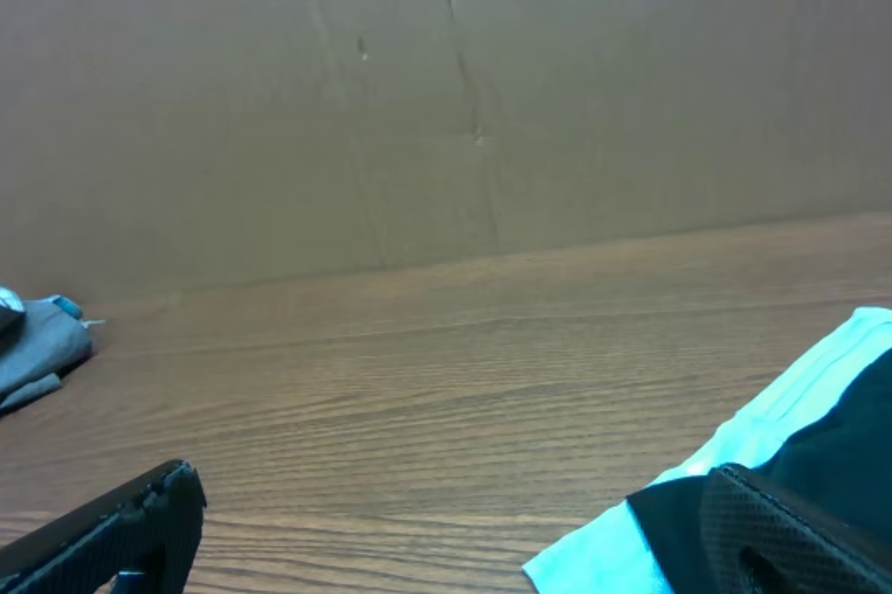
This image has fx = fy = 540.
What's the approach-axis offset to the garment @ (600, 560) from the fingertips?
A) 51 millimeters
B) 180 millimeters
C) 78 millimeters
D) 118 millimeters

D

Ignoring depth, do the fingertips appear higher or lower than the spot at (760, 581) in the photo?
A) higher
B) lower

A

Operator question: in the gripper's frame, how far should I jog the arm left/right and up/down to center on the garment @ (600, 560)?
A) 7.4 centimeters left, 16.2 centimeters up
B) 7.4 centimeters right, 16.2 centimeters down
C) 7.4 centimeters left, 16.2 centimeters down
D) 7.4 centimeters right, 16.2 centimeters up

B

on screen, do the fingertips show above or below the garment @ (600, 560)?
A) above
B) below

A

